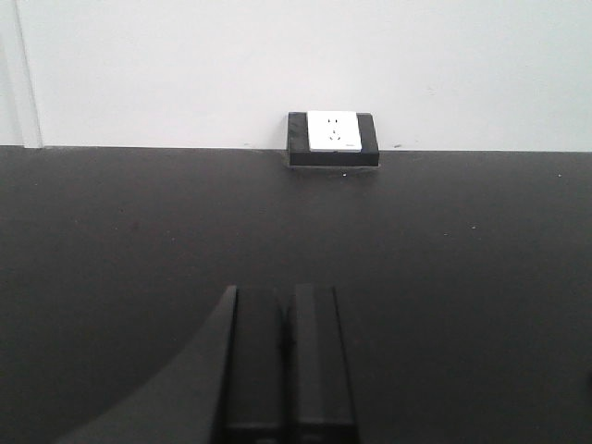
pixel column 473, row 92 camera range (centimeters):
78.9
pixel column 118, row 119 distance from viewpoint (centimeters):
77.8
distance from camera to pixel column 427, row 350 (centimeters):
35.3
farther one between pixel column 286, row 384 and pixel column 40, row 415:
pixel column 40, row 415
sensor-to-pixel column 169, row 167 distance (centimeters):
69.6
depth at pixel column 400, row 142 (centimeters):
82.1
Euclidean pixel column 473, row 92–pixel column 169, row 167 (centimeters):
52.3
